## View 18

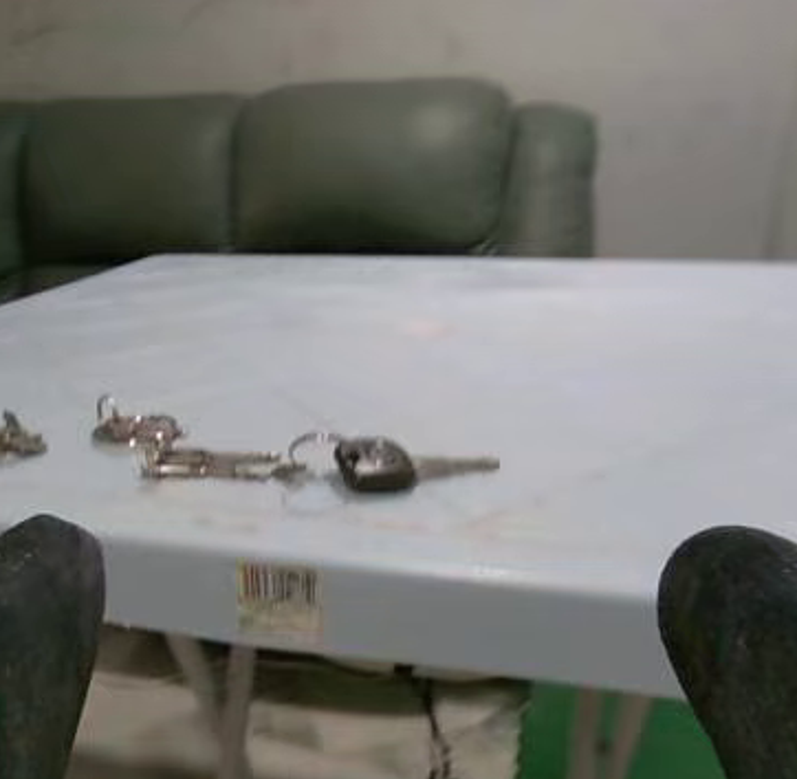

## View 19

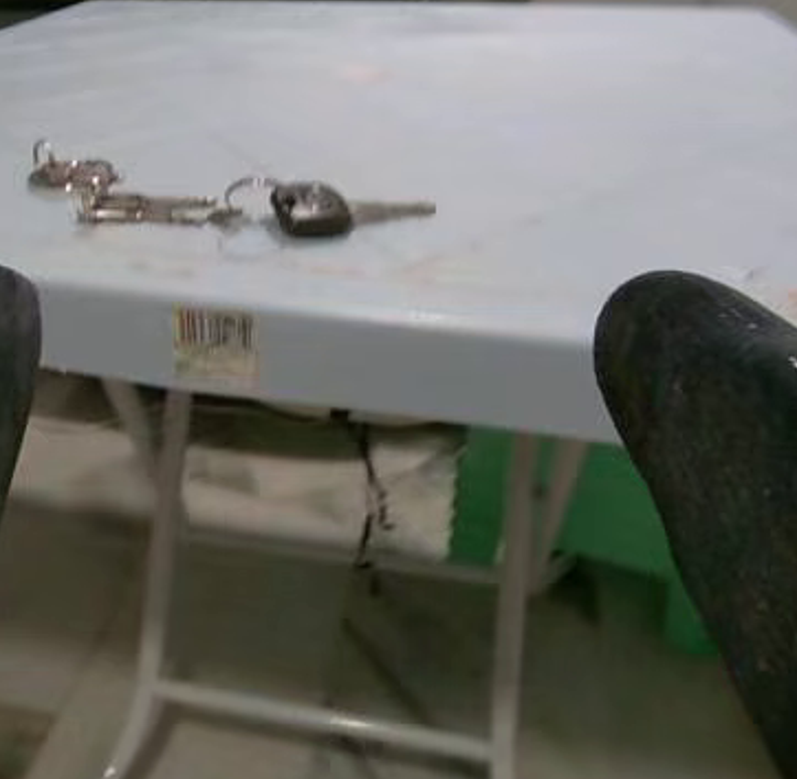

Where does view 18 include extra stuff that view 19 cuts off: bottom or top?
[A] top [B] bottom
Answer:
[A] top
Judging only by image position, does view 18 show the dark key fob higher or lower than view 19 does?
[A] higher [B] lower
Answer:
[B] lower
